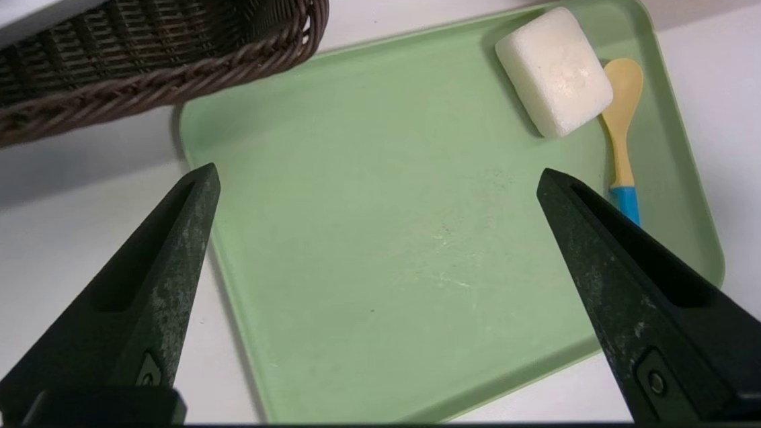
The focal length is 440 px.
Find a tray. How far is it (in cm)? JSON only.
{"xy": [351, 251], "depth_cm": 30.3}
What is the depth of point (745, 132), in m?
0.38
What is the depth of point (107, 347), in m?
0.07
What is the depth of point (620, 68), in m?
0.34
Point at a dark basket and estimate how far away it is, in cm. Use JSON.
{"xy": [116, 83], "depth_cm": 18.6}
